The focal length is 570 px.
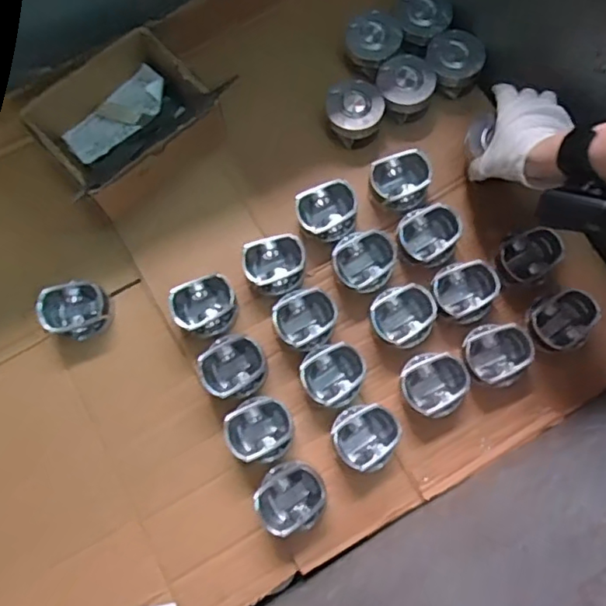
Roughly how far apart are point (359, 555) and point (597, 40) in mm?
587

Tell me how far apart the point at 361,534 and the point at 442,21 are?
2.145 feet

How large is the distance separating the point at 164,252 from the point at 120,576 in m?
0.39

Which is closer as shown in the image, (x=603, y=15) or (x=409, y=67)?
(x=603, y=15)

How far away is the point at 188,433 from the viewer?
0.68 m

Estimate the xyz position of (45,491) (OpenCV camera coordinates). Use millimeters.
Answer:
(-315, 230, 692)

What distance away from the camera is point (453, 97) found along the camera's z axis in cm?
77.4

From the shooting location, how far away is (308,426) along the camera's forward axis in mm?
673

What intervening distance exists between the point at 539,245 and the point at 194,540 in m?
0.54

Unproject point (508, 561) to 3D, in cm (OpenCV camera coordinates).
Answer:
(13.7, 17.2, 37.7)

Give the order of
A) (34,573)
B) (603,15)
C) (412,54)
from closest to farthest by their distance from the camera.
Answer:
(603,15)
(34,573)
(412,54)

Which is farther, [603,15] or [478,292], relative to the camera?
[478,292]

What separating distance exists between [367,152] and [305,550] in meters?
0.50

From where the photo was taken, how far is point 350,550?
643mm

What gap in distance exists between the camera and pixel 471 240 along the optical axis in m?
0.72

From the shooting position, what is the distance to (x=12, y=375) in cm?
69.8

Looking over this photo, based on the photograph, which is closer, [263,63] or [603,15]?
[603,15]

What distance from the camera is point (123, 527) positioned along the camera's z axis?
0.68 m

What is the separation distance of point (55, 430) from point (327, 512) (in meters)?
0.35

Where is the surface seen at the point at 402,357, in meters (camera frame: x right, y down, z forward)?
(0.122, 0.067, 0.692)

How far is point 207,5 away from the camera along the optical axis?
28.02 inches

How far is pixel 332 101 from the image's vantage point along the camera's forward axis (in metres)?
0.72

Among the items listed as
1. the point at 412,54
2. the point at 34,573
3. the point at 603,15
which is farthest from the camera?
the point at 412,54
